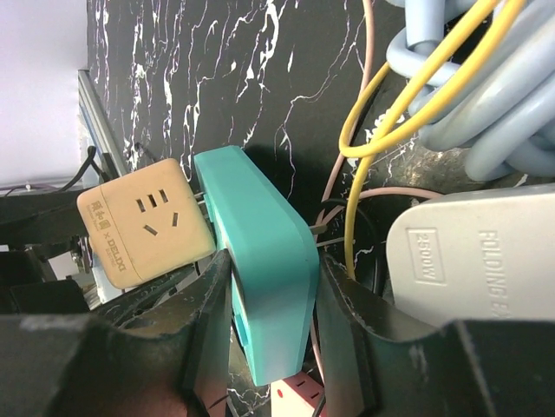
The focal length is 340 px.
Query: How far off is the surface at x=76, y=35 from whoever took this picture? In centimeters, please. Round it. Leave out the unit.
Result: 58
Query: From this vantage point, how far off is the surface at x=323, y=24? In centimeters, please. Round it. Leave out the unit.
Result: 16
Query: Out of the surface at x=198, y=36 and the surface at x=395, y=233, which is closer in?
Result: surface at x=395, y=233
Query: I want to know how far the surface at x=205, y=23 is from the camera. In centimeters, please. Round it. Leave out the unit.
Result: 25
